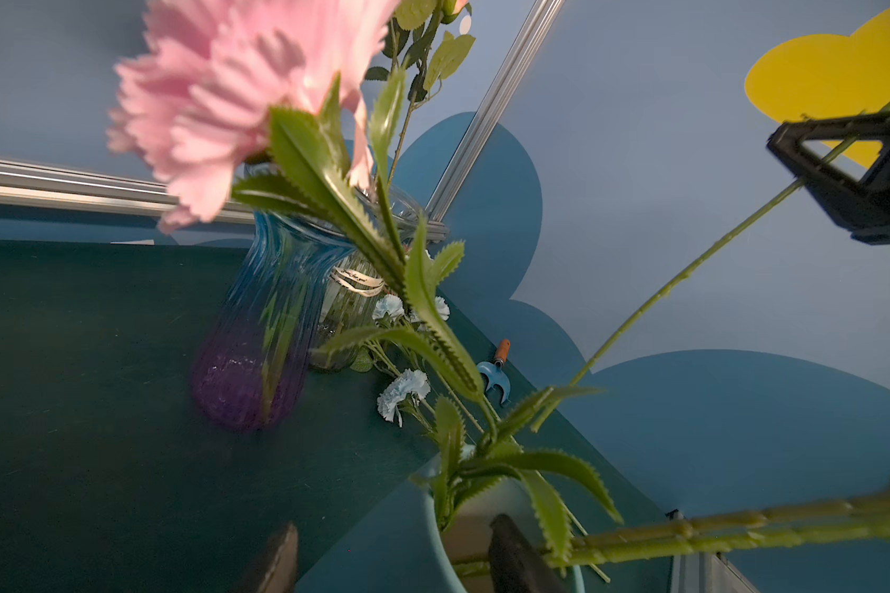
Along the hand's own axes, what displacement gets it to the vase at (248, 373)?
124 millimeters to the left / 86 millimeters down / 186 millimeters forward
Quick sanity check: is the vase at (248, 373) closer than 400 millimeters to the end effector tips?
Yes
